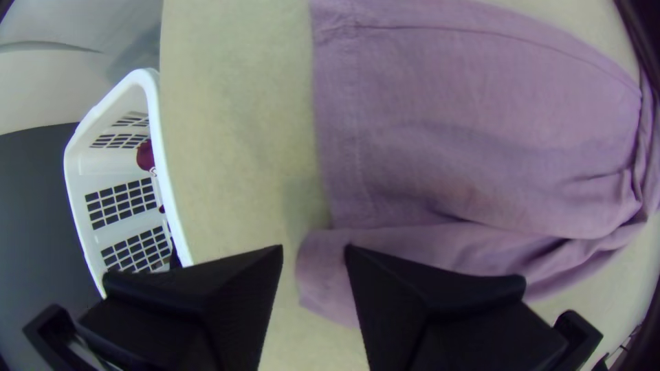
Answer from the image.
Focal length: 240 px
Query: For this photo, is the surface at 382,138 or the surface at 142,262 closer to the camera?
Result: surface at 382,138
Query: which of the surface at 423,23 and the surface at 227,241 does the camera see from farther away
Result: surface at 227,241
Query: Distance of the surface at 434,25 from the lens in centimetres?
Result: 9.5
